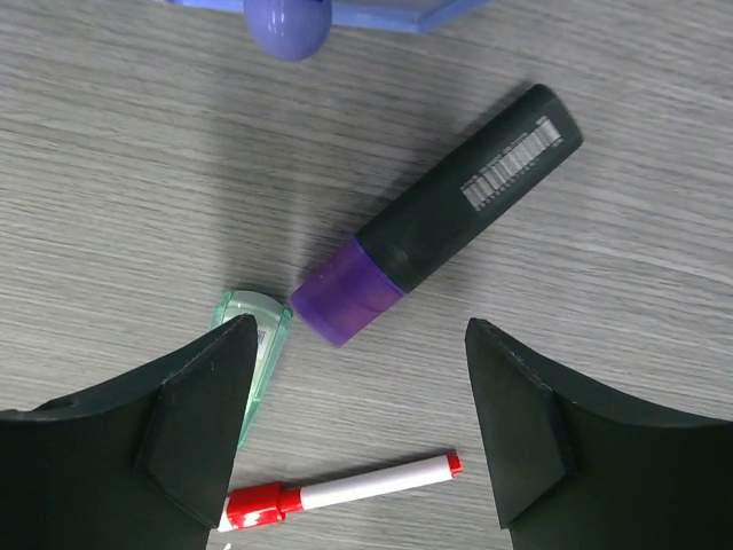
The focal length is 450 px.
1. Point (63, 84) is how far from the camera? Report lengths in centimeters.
13.7
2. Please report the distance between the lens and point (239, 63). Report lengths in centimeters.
13.6
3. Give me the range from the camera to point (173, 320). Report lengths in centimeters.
17.0
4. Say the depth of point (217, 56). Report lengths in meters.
0.135
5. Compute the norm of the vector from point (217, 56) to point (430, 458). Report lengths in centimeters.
17.4
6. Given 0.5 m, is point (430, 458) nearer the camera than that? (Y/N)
Y
